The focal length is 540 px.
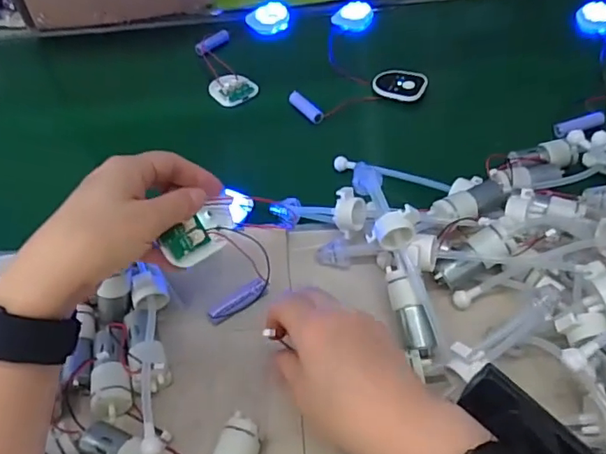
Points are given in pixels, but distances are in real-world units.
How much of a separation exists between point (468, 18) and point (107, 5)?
55.9 centimetres

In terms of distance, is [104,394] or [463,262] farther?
[463,262]

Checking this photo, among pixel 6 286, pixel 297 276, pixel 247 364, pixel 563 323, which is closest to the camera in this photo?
pixel 6 286

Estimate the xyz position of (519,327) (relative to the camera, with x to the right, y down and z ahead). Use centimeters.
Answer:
(14.5, 6.7, 36.2)

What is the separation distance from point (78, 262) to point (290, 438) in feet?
0.605

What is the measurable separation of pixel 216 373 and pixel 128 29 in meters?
0.571

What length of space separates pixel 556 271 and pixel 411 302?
0.394 feet

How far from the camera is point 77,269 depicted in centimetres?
26.8

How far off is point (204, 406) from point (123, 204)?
0.559 ft

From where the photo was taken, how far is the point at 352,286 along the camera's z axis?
43.9 cm

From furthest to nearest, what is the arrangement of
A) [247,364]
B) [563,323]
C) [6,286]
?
[247,364], [563,323], [6,286]

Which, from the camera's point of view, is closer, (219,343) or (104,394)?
(104,394)

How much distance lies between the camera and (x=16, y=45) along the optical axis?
77.3 centimetres

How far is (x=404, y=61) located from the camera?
35.91 inches

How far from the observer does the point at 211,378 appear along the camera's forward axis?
1.297ft

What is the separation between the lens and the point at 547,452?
0.908 ft

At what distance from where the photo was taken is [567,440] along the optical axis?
11.35 inches

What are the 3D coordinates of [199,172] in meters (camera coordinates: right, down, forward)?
(-0.069, -0.036, 0.353)

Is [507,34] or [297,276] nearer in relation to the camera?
[297,276]

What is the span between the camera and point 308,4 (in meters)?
0.756

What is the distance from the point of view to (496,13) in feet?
2.839

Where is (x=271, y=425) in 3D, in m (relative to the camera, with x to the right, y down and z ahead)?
(-0.021, 0.134, 0.365)

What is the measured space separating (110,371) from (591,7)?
721 millimetres
